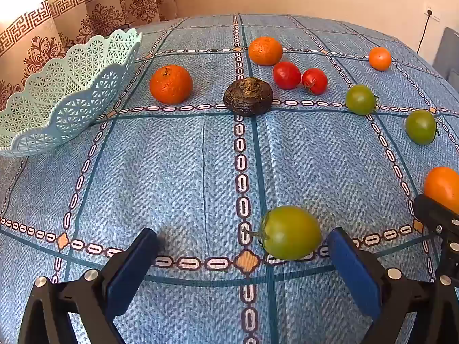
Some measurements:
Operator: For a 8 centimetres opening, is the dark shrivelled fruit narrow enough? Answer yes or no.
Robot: yes
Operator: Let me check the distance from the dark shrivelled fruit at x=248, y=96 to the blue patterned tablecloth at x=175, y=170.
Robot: 7.8 centimetres
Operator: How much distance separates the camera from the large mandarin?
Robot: 16.0 centimetres
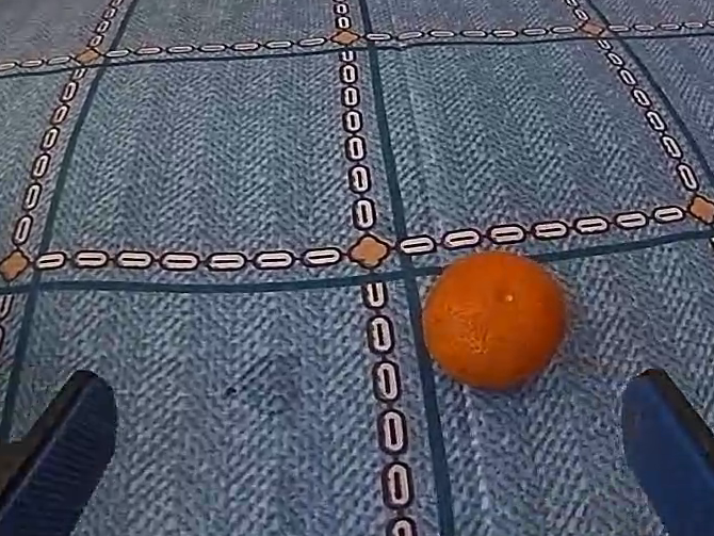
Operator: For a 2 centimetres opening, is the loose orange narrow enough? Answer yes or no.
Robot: no
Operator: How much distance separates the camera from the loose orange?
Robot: 16.6 centimetres
